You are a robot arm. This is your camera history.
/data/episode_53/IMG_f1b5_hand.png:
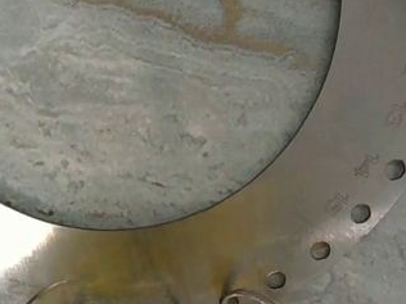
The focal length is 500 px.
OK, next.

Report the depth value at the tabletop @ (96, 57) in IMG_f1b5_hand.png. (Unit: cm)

9.6

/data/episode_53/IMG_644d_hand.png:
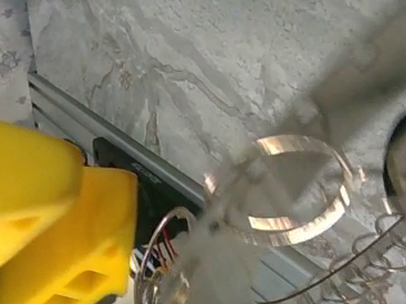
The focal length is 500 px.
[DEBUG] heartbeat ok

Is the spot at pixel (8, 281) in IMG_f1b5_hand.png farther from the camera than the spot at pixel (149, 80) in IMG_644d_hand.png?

No.

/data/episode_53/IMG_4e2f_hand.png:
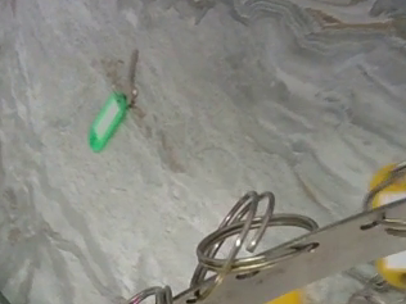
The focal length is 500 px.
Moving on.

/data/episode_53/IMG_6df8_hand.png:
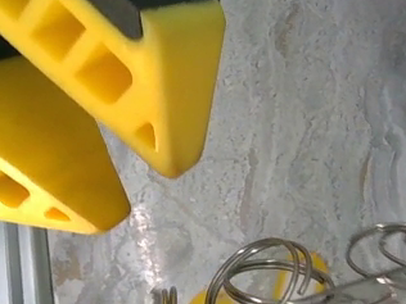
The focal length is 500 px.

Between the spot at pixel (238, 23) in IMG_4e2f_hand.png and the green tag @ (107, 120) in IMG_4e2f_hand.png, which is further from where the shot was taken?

green tag @ (107, 120) in IMG_4e2f_hand.png

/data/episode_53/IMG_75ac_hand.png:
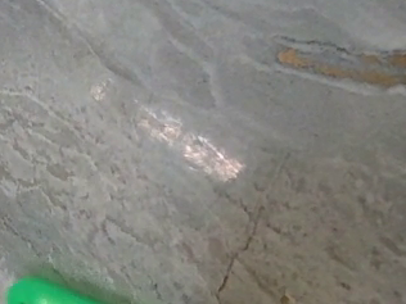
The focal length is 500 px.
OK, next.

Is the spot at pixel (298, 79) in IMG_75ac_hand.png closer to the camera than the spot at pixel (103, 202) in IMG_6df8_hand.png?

Yes.

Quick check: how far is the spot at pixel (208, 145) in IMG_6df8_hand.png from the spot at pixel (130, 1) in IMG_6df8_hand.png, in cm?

20.0

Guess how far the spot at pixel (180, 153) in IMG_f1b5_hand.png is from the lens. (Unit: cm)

10.3

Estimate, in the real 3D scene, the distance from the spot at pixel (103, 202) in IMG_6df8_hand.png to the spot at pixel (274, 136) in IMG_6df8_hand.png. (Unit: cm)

15.5

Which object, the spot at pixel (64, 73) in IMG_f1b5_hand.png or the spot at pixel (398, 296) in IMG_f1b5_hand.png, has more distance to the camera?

spot at pixel (398, 296) in IMG_f1b5_hand.png

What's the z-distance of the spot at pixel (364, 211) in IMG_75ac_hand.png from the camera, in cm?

7.8

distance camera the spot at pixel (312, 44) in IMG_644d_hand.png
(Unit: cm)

25.7

